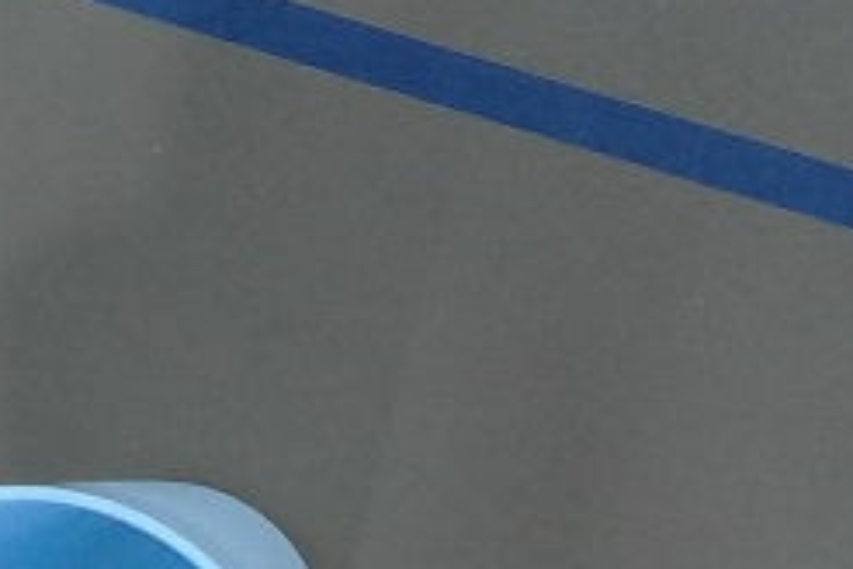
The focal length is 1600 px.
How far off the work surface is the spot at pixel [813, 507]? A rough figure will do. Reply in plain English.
The spot at pixel [813, 507] is 0 inches above the work surface.

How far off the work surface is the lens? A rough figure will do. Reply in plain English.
The camera is 11 inches above the work surface.

